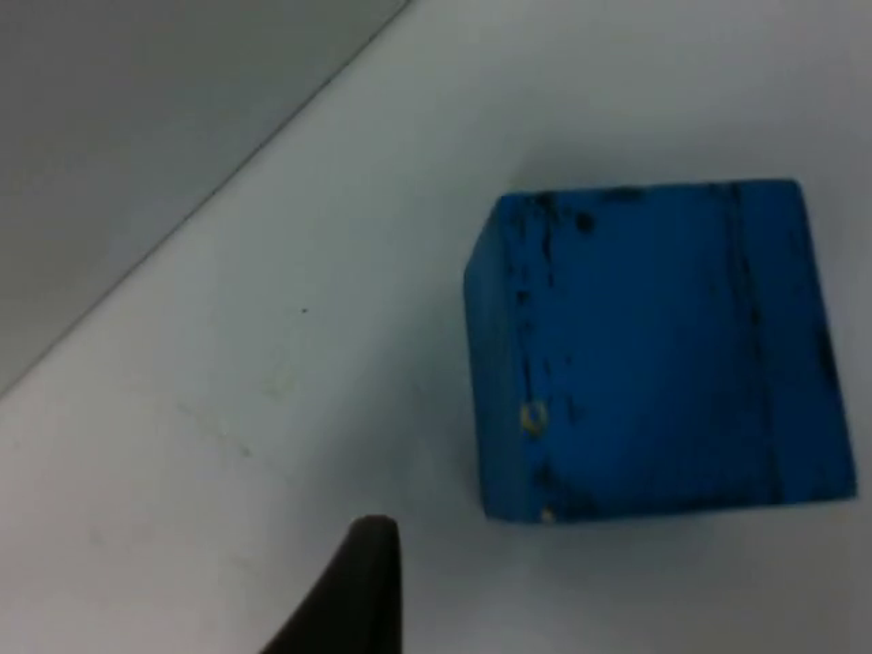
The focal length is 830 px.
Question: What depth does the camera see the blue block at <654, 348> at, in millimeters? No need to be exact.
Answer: 115 millimetres.

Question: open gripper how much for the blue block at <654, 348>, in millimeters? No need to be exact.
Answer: 61 millimetres.

